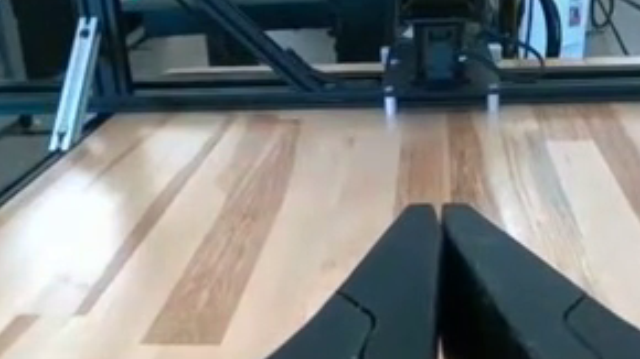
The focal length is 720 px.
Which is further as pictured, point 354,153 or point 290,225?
point 354,153

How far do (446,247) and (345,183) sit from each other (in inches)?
19.77

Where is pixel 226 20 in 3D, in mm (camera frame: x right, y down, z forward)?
(-102, -176, 784)

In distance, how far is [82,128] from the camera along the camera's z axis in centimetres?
74.0

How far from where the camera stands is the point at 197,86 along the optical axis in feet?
2.714

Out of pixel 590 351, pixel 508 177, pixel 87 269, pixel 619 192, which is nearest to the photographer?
pixel 590 351

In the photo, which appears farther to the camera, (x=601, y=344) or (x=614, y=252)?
(x=614, y=252)

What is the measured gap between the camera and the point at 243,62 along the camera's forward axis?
993 millimetres

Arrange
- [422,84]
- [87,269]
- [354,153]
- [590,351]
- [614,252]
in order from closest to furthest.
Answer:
1. [590,351]
2. [614,252]
3. [87,269]
4. [354,153]
5. [422,84]

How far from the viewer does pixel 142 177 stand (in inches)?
25.22

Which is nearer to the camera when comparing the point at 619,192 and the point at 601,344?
the point at 601,344

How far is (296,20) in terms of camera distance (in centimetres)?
113.2

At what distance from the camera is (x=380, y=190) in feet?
1.896

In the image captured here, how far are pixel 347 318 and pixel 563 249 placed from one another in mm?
430

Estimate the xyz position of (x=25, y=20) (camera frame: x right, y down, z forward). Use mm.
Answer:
(-1424, -776, 3510)

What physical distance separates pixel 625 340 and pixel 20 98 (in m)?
0.845

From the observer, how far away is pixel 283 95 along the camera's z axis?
779 millimetres

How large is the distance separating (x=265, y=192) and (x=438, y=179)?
0.141 metres

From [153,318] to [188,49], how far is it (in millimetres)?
682

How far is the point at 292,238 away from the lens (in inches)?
20.20

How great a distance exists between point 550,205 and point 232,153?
0.296m

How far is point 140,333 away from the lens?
42.7cm

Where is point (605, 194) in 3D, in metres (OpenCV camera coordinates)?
(0.220, 0.012, 0.537)
